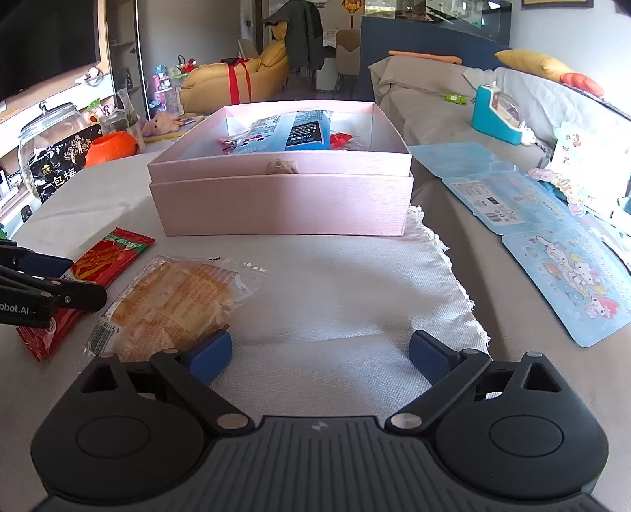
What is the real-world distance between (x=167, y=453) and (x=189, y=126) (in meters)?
1.13

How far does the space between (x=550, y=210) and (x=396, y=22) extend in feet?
5.15

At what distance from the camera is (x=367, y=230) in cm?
22.3

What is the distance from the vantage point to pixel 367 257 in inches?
8.16

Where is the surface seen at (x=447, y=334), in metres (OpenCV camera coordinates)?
(0.073, 0.040, 0.155)

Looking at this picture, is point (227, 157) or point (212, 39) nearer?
point (227, 157)

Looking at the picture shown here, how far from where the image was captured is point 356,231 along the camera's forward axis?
224mm

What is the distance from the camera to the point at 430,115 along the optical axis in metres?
0.89

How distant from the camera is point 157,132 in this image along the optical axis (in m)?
0.86

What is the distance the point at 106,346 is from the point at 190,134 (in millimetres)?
222

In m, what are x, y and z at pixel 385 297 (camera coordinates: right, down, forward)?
(0.041, 0.020, 0.180)

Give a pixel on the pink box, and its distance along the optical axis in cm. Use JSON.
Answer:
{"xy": [282, 204], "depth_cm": 21.1}

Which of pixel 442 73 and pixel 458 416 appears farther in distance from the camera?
pixel 442 73

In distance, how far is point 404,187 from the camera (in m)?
0.20

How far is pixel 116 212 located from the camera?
270 millimetres

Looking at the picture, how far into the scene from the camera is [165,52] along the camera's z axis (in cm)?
236.9

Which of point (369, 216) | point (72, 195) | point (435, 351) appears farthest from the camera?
point (72, 195)

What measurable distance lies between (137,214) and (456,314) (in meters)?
0.30
